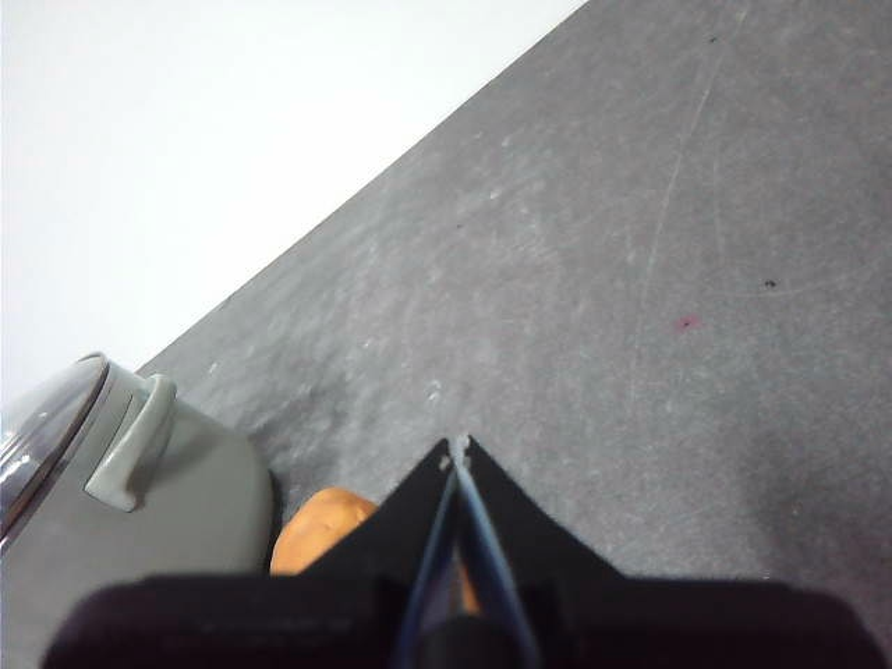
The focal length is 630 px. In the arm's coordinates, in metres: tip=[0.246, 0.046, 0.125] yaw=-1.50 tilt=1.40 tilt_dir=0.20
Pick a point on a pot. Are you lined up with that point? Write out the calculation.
Pot: at (124, 474)
Spot straight below the gripper: below the picture
Offset right in the picture ≈ -0.199 m
Offset up in the picture ≈ 0.114 m
Picture right, in the arm's axes = (cos(yaw), sin(yaw)) = (cos(-1.50), sin(-1.50)) = (0.071, -0.997)
Picture up, in the arm's axes = (-sin(yaw), cos(yaw)) = (0.997, 0.071)
Move = offset right × picture right + offset up × picture up = -0.199 × (0.071, -0.997) + 0.114 × (0.997, 0.071) = (0.100, 0.206) m
Target = tip + move = (0.246, 0.046) + (0.100, 0.206) = (0.346, 0.252) m
Length of the move = √(0.100² + 0.206²) = 0.229 m
Lined up (within 0.02 m)? 0.229 ≥ 0.02, so no
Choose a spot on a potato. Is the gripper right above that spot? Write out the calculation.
Potato: at (319, 530)
Spot straight below the gripper: below the picture
Offset right in the picture ≈ -0.118 m
Offset up in the picture ≈ 0.078 m
Picture right, in the arm's axes = (cos(yaw), sin(yaw)) = (cos(-1.50), sin(-1.50)) = (0.071, -0.997)
Picture up, in the arm's axes = (-sin(yaw), cos(yaw)) = (0.997, 0.071)
Move = offset right × picture right + offset up × picture up = -0.118 × (0.071, -0.997) + 0.078 × (0.997, 0.071) = (0.069, 0.123) m
Target = tip + move = (0.246, 0.046) + (0.069, 0.123) = (0.315, 0.169) m
Length of the move = √(0.069² + 0.123²) = 0.141 m
Lined up (within 0.02 m)? 0.141 ≥ 0.02, so no
